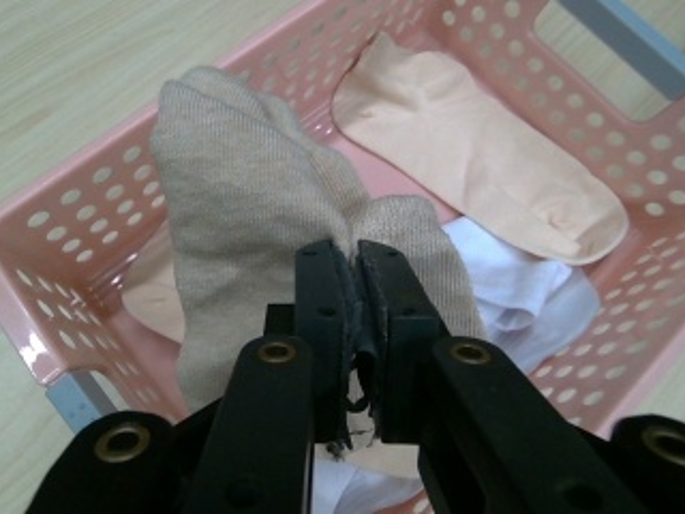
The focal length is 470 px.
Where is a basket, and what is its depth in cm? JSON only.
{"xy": [54, 243], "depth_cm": 20.3}
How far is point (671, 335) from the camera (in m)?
0.180
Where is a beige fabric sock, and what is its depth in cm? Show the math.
Location: (412, 108)
Endpoints: (353, 67), (618, 242)
Apparent size = √((618 − 353)² + (242 − 67)²) = 318 px
Actual size ≈ 18.1 cm
Depth = focal length × actual size ÷ apparent size = 470 × 18.1 ÷ 318 = 26.8 cm
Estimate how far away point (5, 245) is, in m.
0.175
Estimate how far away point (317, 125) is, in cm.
28.3
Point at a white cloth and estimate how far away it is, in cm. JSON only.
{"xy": [538, 298], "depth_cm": 22.2}
